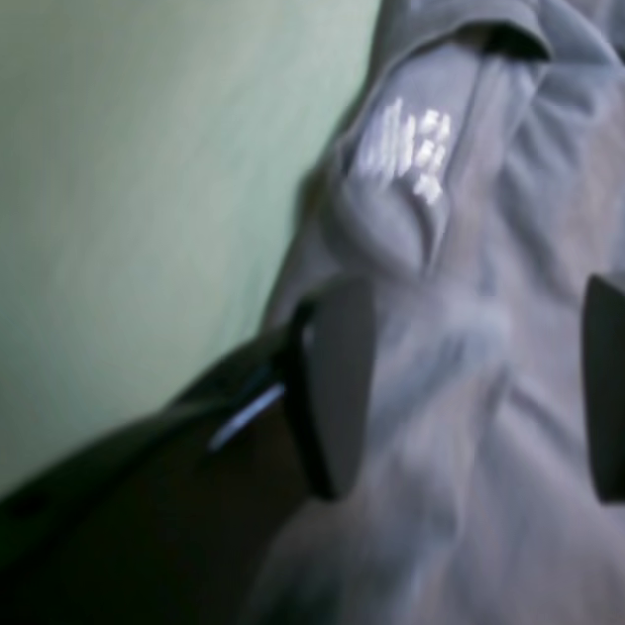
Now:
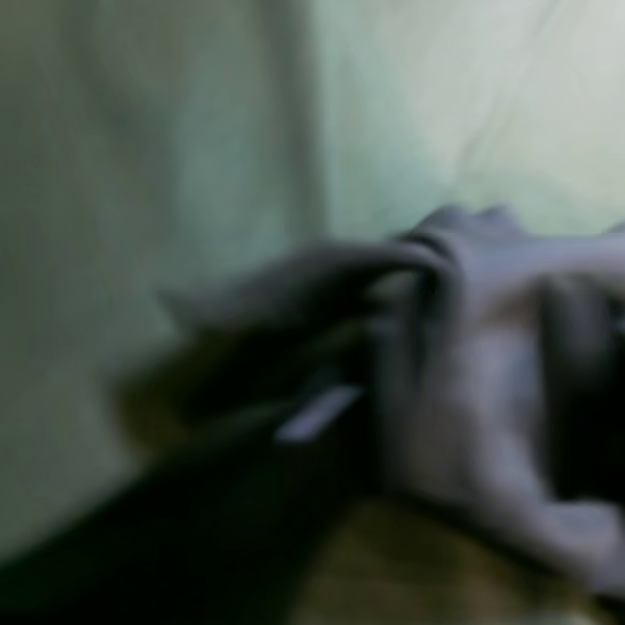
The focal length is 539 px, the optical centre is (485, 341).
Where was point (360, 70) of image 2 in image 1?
[60, 376]
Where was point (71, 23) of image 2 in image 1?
out of view
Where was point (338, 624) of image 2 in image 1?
out of view
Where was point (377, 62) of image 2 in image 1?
[89, 354]
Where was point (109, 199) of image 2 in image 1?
out of view
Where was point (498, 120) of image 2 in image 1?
hidden
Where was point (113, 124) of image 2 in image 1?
out of view
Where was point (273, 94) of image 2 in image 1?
out of view
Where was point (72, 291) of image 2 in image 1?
out of view
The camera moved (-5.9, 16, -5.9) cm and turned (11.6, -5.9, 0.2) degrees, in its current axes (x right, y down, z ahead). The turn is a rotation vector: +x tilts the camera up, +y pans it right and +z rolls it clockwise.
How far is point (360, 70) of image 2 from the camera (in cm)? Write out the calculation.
Same point in image 1: (60, 376)
Lens distortion: small
Corrected for the turn = (60, 376) rotated by (-11.6, 5.9, -0.2) degrees = (132, 483)
Shift in y = 483 - 70 = 413 px
Pixels from centre = 483 - 341 = 142 px
Depth = (focal length × move down - pixels from centre × move ahead) / shift = (539 × 16 - 142 × (-5.9)) / 413 = (8624 - (-837.8)) / 413 = 9461.8 / 413 = 22.9 cm
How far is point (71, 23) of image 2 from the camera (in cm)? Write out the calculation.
Same point in image 1: out of view, so can't triangulate
Depth ≈ 18.0 cm
